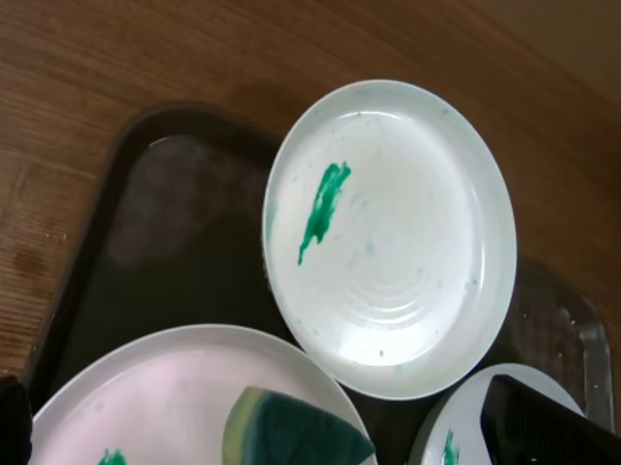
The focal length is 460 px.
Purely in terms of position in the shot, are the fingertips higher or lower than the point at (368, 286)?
lower

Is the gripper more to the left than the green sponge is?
yes

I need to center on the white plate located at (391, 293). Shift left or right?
right

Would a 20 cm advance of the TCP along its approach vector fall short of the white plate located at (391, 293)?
no

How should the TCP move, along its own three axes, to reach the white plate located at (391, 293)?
8.5 cm right / 8.4 cm down / 17.3 cm forward

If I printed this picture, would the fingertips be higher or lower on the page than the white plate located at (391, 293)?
lower

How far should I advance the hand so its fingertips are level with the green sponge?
7.5 cm

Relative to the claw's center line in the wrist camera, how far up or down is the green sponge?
10.5 cm down

